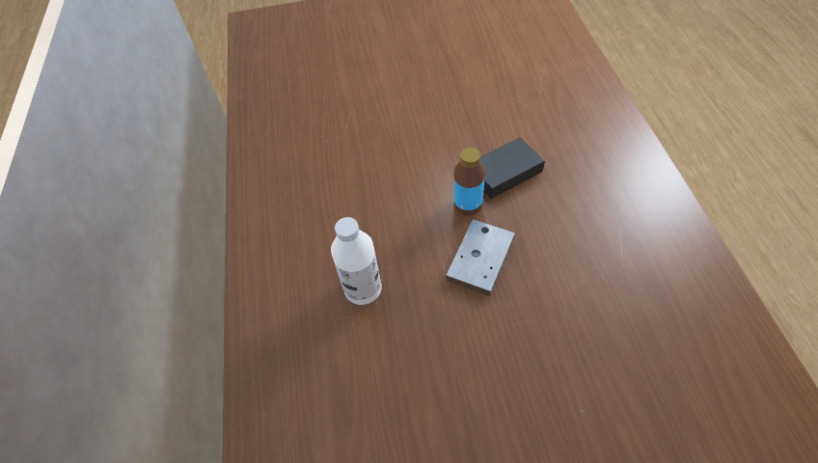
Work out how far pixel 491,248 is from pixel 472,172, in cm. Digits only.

12

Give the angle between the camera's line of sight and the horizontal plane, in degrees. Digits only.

55

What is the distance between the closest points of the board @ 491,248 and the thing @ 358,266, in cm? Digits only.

10

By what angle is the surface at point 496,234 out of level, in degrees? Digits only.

0

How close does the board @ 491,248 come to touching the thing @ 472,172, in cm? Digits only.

2

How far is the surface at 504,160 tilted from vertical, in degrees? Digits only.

90

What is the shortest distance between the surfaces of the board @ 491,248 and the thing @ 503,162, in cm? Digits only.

6

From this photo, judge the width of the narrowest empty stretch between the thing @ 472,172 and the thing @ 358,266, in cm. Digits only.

18

